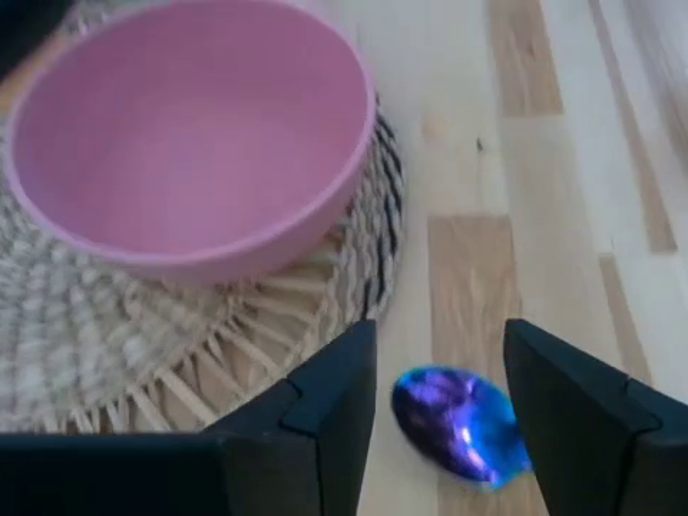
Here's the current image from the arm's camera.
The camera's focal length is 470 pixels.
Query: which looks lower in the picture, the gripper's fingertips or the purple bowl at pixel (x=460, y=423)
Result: the purple bowl at pixel (x=460, y=423)
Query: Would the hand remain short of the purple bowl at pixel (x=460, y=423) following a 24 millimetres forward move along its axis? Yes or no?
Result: yes
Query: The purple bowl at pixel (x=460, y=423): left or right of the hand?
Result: right
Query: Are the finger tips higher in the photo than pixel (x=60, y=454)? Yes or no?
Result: yes
